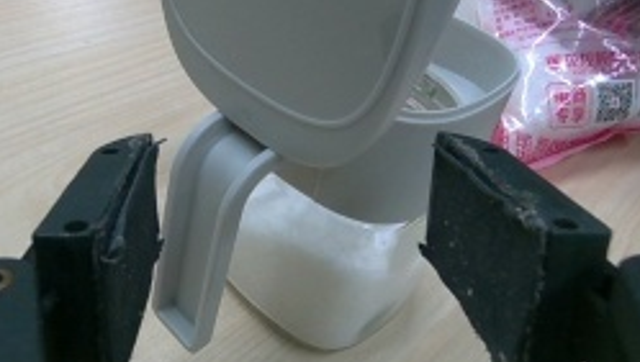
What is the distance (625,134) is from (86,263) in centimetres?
37.9

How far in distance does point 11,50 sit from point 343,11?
10.91 inches

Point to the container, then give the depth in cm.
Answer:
[337,250], 17.0 cm

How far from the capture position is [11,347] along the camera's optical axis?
0.053 meters

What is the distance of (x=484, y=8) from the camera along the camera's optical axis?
34.0 centimetres

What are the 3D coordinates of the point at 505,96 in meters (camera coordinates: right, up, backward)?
(0.049, 0.023, -0.156)

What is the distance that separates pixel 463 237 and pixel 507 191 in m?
0.013

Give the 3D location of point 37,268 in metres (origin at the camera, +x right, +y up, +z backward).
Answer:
(-0.035, -0.011, -0.067)

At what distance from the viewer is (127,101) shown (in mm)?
289

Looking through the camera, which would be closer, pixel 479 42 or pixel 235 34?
pixel 235 34

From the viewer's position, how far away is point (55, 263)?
0.067m

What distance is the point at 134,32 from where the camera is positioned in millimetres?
351

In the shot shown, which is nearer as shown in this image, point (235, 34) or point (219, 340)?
point (235, 34)

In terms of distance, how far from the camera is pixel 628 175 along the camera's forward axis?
0.338m

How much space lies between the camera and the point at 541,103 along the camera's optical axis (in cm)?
30.0

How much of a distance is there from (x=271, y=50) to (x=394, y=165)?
47mm

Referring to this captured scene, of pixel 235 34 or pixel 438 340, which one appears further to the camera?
pixel 438 340

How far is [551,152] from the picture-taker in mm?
315
